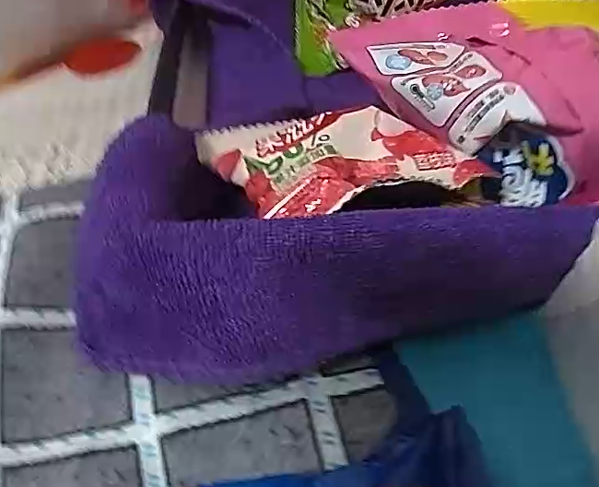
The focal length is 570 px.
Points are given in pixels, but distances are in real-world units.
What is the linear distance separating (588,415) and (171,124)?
0.443 ft

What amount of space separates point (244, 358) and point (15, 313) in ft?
0.238

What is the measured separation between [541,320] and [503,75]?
0.068 meters

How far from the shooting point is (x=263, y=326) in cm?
12.2

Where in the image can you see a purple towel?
(278, 289)

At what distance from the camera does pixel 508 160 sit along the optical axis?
152mm

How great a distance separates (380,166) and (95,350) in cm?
8.6

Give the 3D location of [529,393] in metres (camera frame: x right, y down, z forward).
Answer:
(0.058, 0.037, 0.131)

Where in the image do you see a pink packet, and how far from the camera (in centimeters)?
(481, 95), 14.2 centimeters

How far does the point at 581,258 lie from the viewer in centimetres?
12.5

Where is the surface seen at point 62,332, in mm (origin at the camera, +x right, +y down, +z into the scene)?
(-65, 22, 144)

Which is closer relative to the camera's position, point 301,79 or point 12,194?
point 12,194

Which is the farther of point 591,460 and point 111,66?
point 111,66

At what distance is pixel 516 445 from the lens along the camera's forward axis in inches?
4.80

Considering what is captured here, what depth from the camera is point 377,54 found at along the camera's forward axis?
169mm

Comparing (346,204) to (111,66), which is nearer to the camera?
(346,204)

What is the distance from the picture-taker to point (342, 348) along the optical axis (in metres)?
0.129

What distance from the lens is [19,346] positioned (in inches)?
5.51

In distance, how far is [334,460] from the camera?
119 millimetres
